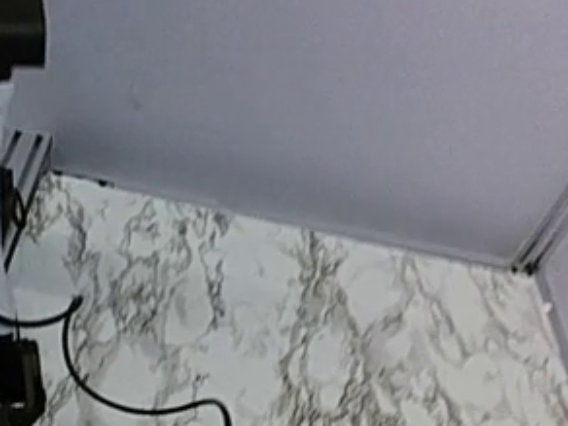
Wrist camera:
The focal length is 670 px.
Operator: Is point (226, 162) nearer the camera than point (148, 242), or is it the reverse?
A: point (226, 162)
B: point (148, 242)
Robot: B
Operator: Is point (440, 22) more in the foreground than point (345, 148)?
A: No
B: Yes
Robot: B
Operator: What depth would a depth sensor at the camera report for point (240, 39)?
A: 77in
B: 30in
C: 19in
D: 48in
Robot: B
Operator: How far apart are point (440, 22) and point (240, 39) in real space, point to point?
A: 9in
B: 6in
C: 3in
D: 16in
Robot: A
